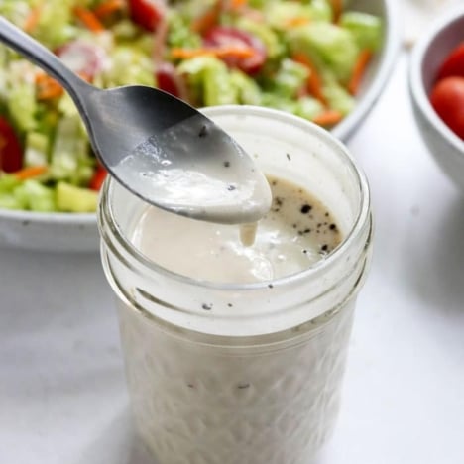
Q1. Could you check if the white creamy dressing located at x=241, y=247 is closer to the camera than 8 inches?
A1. No

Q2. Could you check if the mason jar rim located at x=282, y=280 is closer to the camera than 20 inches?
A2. Yes

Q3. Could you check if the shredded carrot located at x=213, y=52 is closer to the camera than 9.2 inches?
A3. No

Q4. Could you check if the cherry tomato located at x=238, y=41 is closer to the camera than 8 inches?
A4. No

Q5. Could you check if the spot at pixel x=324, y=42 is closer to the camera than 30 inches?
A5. Yes

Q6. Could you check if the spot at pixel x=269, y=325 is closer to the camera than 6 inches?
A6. No

